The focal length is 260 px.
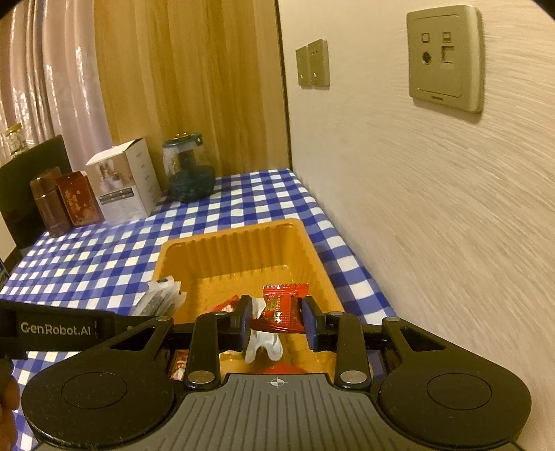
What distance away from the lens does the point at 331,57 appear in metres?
0.33

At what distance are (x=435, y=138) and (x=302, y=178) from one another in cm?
50.1

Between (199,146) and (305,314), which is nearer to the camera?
(305,314)

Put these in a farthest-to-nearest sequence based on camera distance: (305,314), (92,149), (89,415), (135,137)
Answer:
(92,149) > (135,137) > (305,314) > (89,415)

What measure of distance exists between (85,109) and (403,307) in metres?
1.83

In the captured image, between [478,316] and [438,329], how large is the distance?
0.06 meters

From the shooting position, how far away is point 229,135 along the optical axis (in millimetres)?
677

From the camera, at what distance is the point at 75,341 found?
0.249 feet

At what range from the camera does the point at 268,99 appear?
641 millimetres

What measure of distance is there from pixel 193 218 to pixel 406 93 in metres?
0.49

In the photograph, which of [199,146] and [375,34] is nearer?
[375,34]

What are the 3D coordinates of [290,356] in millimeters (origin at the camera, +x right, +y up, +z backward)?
(16, -132, -273)

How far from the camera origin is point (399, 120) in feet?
0.74

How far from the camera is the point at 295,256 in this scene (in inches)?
14.73

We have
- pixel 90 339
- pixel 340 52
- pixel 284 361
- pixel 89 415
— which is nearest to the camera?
pixel 89 415

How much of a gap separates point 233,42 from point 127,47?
11.58 inches

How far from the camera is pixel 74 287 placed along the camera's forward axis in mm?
406

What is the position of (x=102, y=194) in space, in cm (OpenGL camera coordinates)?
(-44.6, 11.7, -55.0)

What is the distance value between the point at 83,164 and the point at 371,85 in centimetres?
179.3

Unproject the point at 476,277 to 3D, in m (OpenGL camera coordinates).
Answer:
(0.162, -0.030, -0.163)

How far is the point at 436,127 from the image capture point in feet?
0.58

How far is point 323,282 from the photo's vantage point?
0.28 meters

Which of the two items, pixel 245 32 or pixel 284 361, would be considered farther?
pixel 245 32
